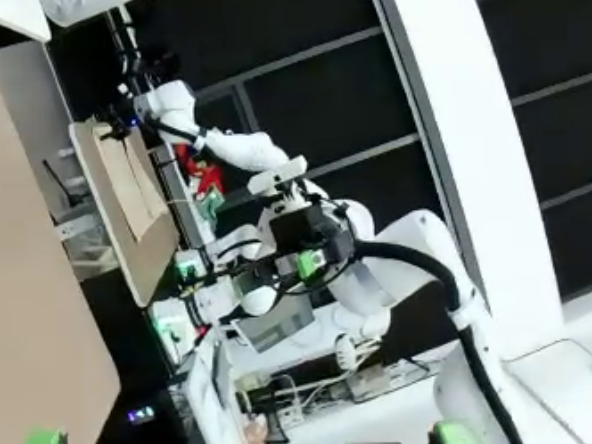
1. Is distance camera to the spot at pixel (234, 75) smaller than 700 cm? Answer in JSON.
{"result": true}
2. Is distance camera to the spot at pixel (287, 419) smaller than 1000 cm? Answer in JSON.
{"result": true}
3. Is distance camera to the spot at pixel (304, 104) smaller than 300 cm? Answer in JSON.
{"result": false}
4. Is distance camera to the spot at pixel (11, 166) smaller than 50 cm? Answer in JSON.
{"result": false}
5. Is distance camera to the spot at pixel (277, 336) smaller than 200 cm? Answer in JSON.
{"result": false}
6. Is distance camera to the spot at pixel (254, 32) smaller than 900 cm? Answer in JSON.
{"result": true}
